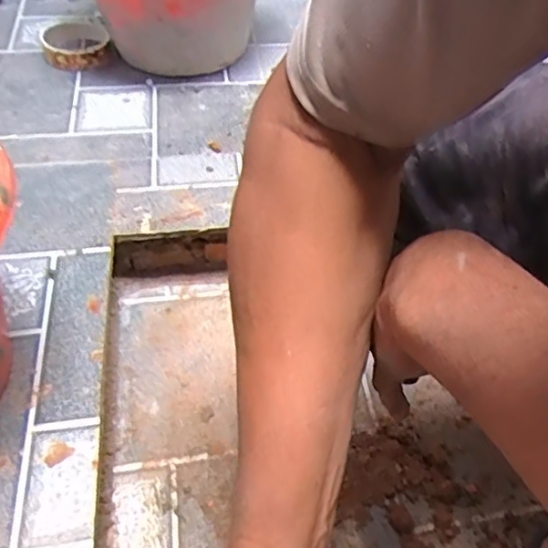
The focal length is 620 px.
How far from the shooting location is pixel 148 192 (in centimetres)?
71.3

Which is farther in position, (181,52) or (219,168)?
(181,52)

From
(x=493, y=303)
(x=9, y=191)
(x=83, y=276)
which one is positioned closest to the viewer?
(x=493, y=303)

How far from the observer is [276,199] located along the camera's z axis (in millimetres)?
333

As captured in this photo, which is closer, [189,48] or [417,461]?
[417,461]

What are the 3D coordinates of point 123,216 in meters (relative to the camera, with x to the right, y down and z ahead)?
(-0.163, -0.063, 0.694)

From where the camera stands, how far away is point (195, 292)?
2.369 feet

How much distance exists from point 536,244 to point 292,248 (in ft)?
0.887

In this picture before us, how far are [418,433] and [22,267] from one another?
42.8 centimetres

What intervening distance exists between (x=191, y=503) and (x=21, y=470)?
14.7 centimetres

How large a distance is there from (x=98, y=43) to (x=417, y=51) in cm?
76.4

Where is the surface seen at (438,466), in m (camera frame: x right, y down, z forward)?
(0.153, 0.180, 0.565)

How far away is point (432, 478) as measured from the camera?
57.1 cm

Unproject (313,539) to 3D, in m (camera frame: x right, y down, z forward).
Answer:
(0.022, 0.145, 0.337)

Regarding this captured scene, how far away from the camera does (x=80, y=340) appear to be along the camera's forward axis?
0.583 meters

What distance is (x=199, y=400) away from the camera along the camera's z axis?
2.069 feet

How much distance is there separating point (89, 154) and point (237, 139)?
0.179m

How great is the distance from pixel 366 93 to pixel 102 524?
0.449 meters

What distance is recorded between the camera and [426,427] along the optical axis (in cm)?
60.8

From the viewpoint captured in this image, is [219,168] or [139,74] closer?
[219,168]

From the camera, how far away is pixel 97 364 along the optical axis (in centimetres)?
56.7

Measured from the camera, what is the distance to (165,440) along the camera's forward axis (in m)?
0.603

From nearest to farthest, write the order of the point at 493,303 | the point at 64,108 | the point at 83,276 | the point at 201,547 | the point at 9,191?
the point at 493,303 → the point at 9,191 → the point at 201,547 → the point at 83,276 → the point at 64,108
